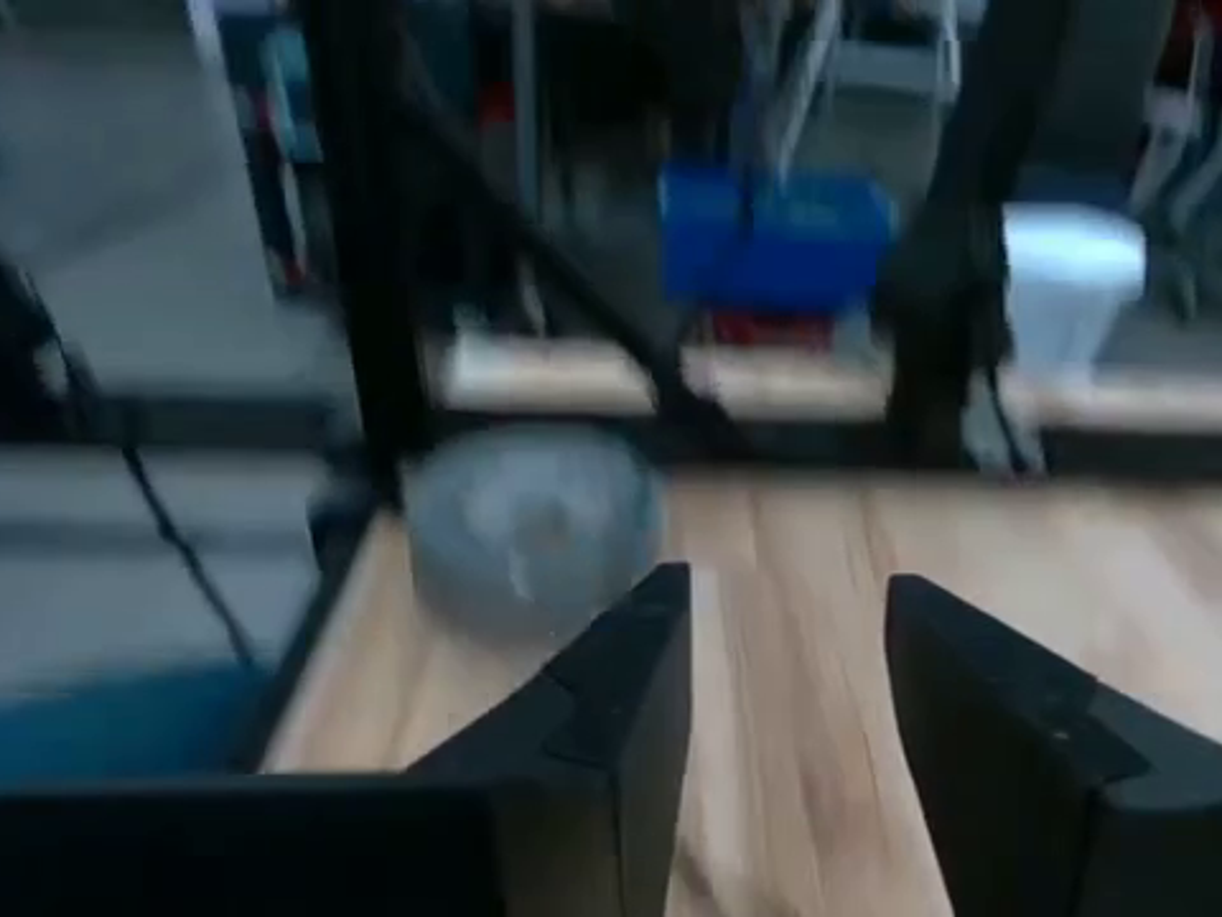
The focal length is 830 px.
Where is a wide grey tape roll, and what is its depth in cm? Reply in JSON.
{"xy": [535, 500], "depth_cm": 47.3}
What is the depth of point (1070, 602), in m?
0.479
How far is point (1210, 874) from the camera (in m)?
0.048
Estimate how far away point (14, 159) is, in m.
3.450
